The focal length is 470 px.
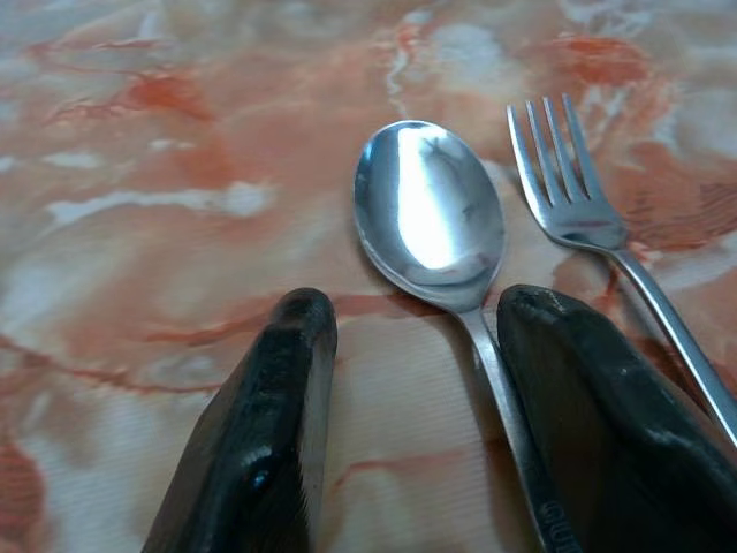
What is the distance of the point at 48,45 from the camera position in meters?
0.236

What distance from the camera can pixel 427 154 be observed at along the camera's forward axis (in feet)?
0.441

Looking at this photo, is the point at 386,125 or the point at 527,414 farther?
the point at 386,125

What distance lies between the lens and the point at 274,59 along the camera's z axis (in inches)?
8.31

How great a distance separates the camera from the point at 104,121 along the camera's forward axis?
189 millimetres

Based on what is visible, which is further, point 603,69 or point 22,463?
point 603,69

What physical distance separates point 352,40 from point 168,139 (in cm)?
9.8

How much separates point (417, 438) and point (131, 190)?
0.126m

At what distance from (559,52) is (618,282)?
0.125m

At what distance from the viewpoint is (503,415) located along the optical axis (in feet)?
0.330

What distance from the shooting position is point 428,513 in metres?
0.093

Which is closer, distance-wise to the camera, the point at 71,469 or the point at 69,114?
the point at 71,469

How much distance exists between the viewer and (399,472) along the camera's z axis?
0.322ft

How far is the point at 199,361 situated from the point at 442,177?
0.081m

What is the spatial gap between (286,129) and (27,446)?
0.125 m

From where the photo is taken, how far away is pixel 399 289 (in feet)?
0.414

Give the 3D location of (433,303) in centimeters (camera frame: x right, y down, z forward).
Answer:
(1.6, 0.8, 11.9)

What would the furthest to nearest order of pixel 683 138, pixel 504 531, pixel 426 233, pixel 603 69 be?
pixel 603 69 > pixel 683 138 > pixel 426 233 > pixel 504 531

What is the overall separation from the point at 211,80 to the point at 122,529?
17.5cm

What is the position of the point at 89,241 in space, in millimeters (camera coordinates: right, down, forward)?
(-88, -10, 147)

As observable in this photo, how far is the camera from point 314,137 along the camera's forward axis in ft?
0.565

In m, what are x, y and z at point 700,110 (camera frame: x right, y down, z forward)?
(0.120, -0.059, 0.170)

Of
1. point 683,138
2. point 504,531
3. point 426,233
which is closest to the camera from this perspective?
point 504,531
